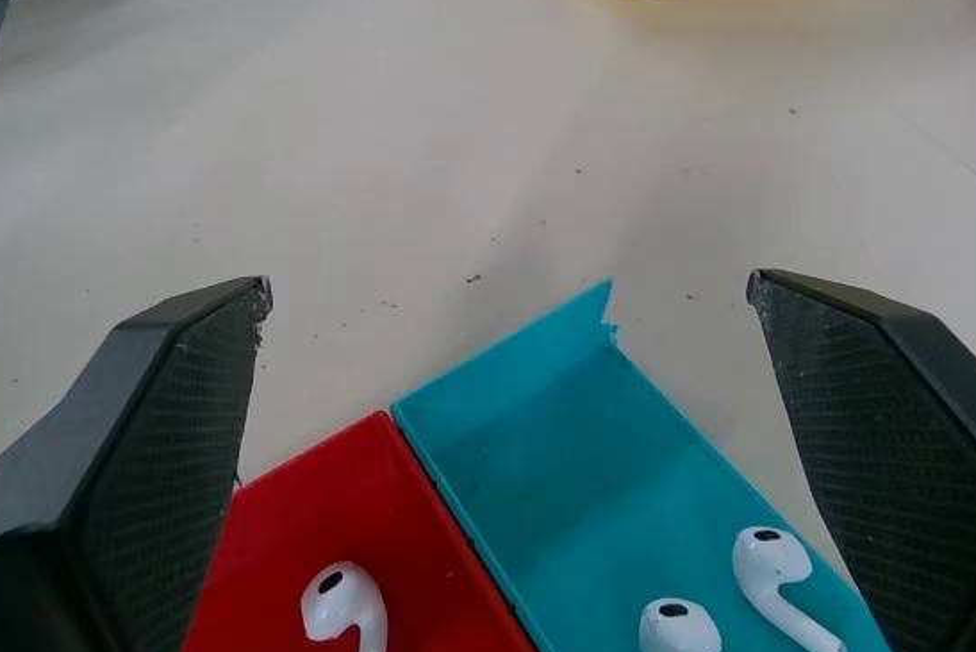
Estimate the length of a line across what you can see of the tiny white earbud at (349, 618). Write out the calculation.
Actual span ≈ 1.8 cm
Edge pixels: (304, 618), (386, 618)
Span in the image = 386 − 304 = 82 px
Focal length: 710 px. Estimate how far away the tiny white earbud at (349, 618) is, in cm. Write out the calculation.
Depth = focal length × actual span ÷ span in the image = 710 × 1.8 ÷ 82 = 15.6 cm
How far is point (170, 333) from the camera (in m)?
0.073
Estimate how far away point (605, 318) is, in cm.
22.4
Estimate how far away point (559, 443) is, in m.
0.191
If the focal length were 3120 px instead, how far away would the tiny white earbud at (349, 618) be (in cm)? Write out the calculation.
Depth = focal length × actual span ÷ span in the image = 3120 × 1.8 ÷ 82 = 68.5 cm
